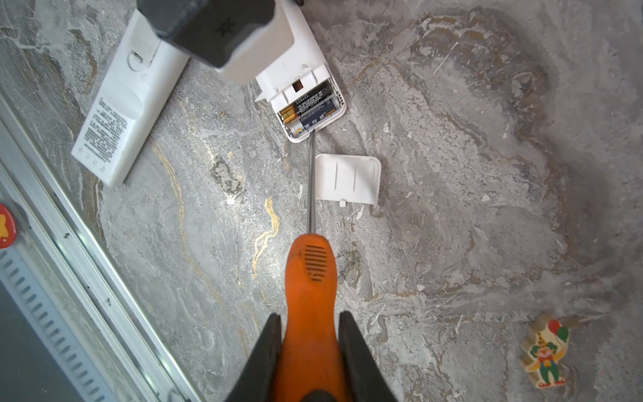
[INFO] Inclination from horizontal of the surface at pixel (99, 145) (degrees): 9
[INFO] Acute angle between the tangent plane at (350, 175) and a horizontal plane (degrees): 4
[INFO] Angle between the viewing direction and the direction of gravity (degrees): 9
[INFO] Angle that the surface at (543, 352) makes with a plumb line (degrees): 89
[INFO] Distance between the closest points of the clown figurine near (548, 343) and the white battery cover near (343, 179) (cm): 15.6
